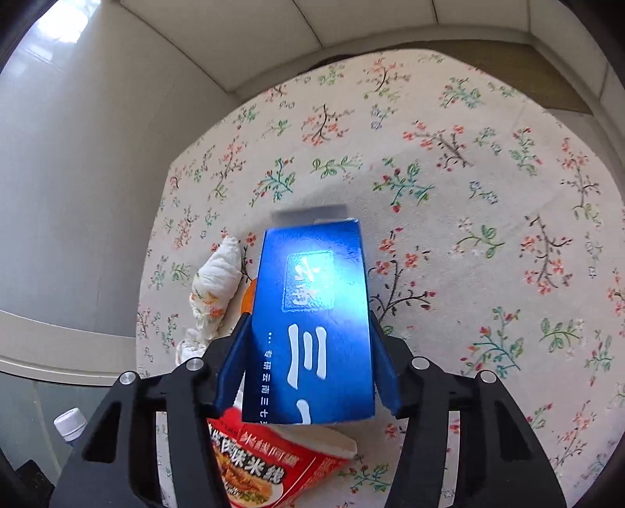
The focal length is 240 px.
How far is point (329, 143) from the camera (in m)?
0.19
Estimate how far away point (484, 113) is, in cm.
13.8
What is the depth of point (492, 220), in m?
0.13
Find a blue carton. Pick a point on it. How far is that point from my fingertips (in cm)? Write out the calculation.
Where the fingertips would meet: pixel (310, 325), depth ≈ 12.9 cm
Blue carton: pixel (309, 362), depth ≈ 9.5 cm
Ahead = object depth - fingertip depth = 9.5 - 12.9 = -3.4 cm
Right of the fingertips ≈ -0.1 cm
Down from the fingertips ≈ 0.7 cm
Straight-line distance = sqrt(ahead^2 + right^2 + down^2) = sqrt((-3.4)^2 + (-0.1)^2 + 0.7^2) = 3.5 cm
